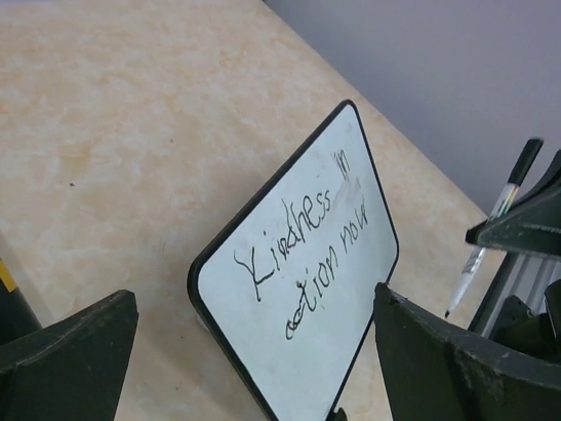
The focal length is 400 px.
Operator: In gripper-forward terms, how far away is the whiteboard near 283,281 from the tips? Give it in cm.
Robot: The whiteboard: 9.8 cm.
Operator: If the gripper were to line up with the marker near 532,148, would it shift left or right?
Robot: Right for the marker near 532,148.
Operator: How much lateral travel brings the tool tip in line with the whiteboard? Give it in cm.
Robot: I'd say 2.4 cm to the right.
Operator: What is the distance between the camera and the marker near 532,148? Give it in cm.
Robot: The camera is 33.5 cm from the marker near 532,148.
